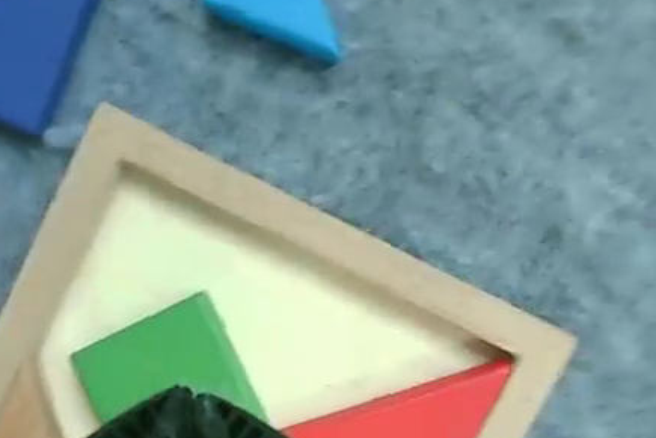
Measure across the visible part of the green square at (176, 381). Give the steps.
Actual span ~ 3.6 cm
Endpoints: (97, 419), (237, 353)
Apparent span = sqrt((237 - 97)**2 + (419 - 353)**2) = 155 px
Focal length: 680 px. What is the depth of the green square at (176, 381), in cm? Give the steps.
Depth = focal length * actual span / apparent span = 680 * 3.6 / 155 = 15.8 cm
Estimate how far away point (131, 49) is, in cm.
16.0
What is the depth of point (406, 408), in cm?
15.4
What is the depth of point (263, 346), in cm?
16.1
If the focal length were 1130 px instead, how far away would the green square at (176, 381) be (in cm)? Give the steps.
Depth = focal length * actual span / apparent span = 1130 * 3.6 / 155 = 26.2 cm
